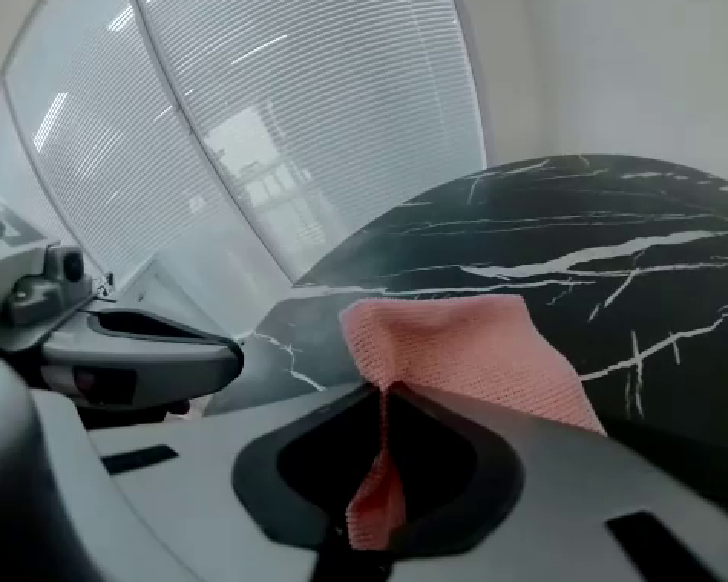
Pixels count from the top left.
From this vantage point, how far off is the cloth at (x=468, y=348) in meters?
The camera is 0.118 m from the cloth at (x=468, y=348).
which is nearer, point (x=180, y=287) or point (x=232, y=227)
Point (x=232, y=227) is the nearer one.
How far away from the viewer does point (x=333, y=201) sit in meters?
Looks like 0.942 m.
